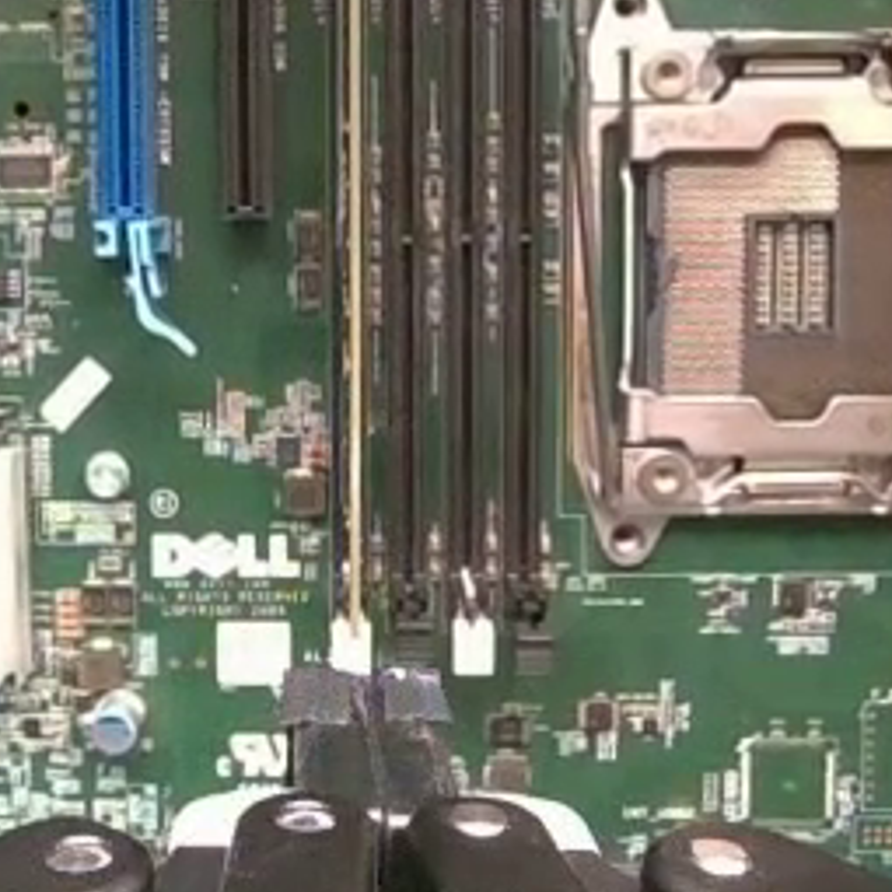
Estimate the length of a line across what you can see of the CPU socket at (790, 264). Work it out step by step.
Actual size: about 8.5 cm
Opposite edges: (788, 34), (793, 517)
Size in the image = sqrt((793 - 788)^2 + (517 - 34)^2) = 483 px
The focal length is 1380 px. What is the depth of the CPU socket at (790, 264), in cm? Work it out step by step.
Distance from the camera = focal length * actual size / size in the image = 1380 * 8.5 / 483 = 24.3 cm
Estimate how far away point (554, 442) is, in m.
0.246
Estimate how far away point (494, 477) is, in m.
0.245
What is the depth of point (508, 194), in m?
0.243
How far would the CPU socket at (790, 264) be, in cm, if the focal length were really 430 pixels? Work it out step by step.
Distance from the camera = focal length * actual size / size in the image = 430 * 8.5 / 483 = 7.6 cm
